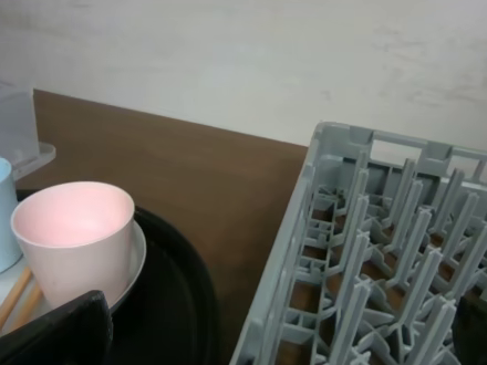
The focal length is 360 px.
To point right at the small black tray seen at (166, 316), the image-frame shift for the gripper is down.
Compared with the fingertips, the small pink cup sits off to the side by 6.5 inches to the left.
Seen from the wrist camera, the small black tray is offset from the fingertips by 3.7 inches to the left.
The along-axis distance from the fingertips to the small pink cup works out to 6.5 inches.
